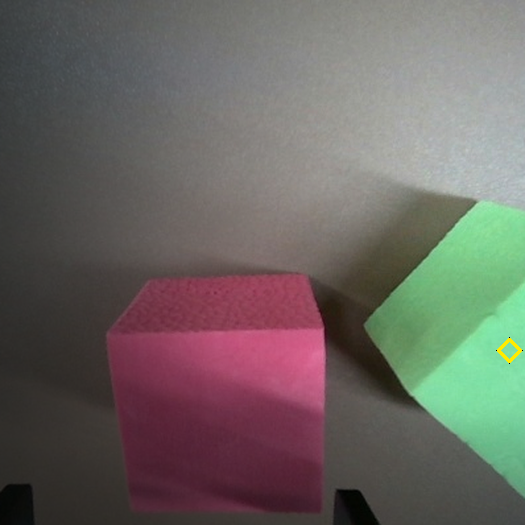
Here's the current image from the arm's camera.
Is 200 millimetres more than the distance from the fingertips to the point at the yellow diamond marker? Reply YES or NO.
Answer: YES
